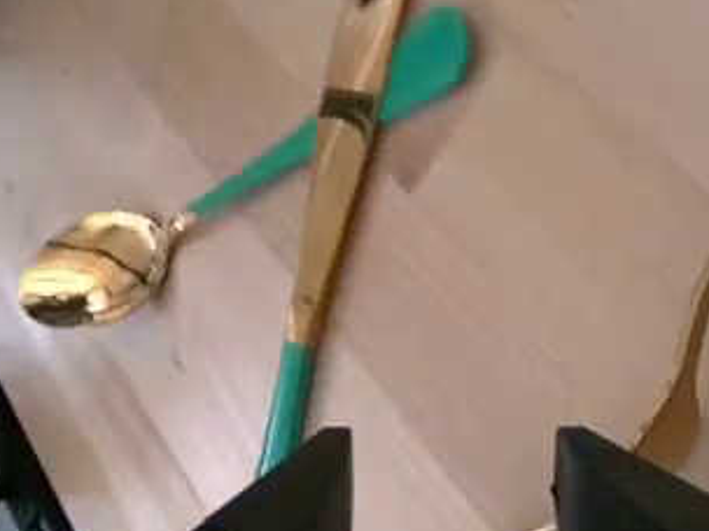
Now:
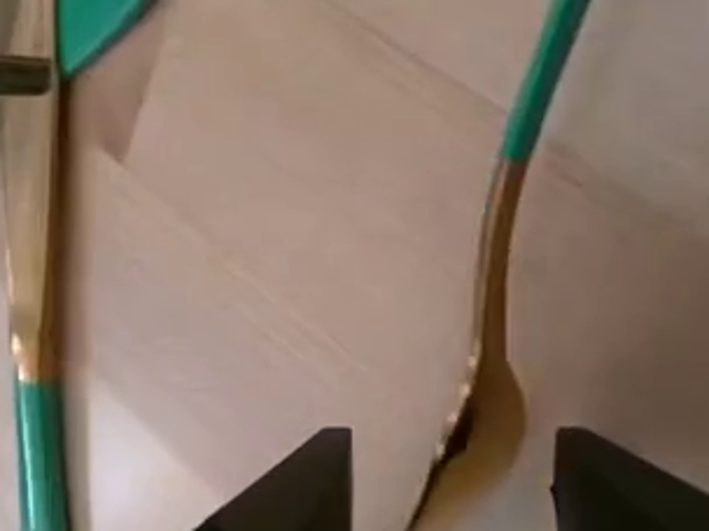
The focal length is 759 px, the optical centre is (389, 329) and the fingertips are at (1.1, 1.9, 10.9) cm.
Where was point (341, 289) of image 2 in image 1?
[570, 314]
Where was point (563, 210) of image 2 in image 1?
out of view
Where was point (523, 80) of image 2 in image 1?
out of view
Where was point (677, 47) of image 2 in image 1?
out of view
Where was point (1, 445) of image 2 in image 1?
[251, 387]
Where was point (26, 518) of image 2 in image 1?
[266, 443]
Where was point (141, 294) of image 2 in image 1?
[401, 290]
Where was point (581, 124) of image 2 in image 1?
out of view
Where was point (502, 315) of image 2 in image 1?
[698, 350]
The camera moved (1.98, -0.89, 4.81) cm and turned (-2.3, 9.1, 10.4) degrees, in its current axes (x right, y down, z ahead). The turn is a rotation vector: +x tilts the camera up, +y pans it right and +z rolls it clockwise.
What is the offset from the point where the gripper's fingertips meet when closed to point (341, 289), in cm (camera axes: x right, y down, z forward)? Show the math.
Match in image 1: (570, 314)
Lens distortion: small
With the camera's turn undone = (570, 314) rotated by (2.3, -9.1, -10.4) degrees = (439, 263)
Shift in x = 439 - 341 = 98 px
Pixels from centre = 439 - 389 = 50 px
Depth = (focal length * move right - pixels from centre * move ahead) / shift = (759 * 1.98 - 50 * 4.81) / 98 = (1502.82 - 240.5) / 98 = 1262.32 / 98 = 12.9 cm
Right of the camera = (x - centre x) * depth / focal length = (341 - 389) * 12.9 / 759 = -0.8 cm
Down from the camera = (y - centre y) * depth / focal length = (289 - 329) * 12.9 / 759 = -0.7 cm
Offset = (right, down, depth) - fingertips = (-0.8, -0.7, 12.9) - (1.1, 1.9, 10.9) = (-1.9, -2.6, 2.0) cm
Is that point where the fingertips would close? no
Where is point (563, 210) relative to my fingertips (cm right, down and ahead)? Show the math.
Match in image 1: out of view, so can't triangulate
Estimated depth ~ 10.9 cm
Right of the camera = (x - centre x) * depth / focal length = (563 - 389) * 10.9 / 759 = 2.5 cm
Down from the camera = (y - centre y) * depth / focal length = (210 - 329) * 10.9 / 759 = -1.7 cm
Offset = (right, down, depth) - fingertips = (2.5, -1.7, 10.9) - (1.1, 1.9, 10.9) = (1.4, -3.6, 0.0) cm
Is that point where the fingertips would close? no
